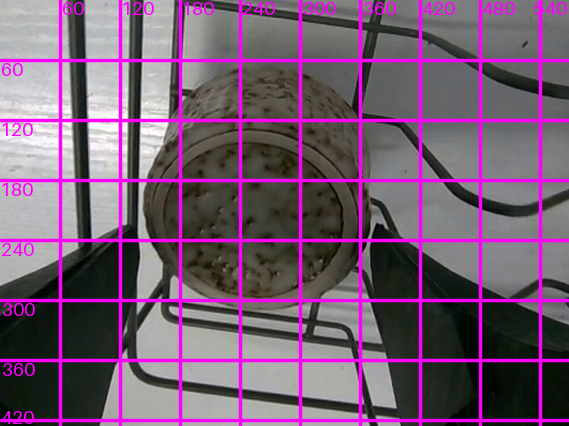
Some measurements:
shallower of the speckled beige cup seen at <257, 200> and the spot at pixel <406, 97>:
The speckled beige cup seen at <257, 200>.
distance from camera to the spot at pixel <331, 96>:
15.9 centimetres.
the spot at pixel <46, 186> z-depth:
20.9 centimetres.
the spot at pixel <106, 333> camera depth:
12.3 centimetres.
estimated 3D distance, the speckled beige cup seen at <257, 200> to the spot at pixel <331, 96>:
4.6 centimetres.
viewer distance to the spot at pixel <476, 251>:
22.2 centimetres.
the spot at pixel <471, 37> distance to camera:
17.6 centimetres.
